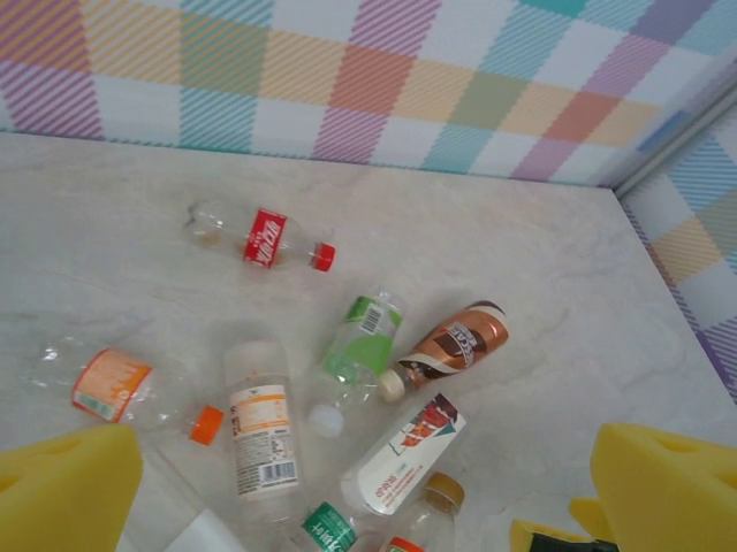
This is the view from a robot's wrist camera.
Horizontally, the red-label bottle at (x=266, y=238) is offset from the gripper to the left.
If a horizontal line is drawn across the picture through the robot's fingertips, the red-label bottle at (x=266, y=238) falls above it.
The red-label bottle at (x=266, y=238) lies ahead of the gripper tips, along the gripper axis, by 36.9 centimetres.
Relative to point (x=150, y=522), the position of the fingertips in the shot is higher.
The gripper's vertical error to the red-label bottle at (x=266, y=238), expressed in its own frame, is 9.6 centimetres down.
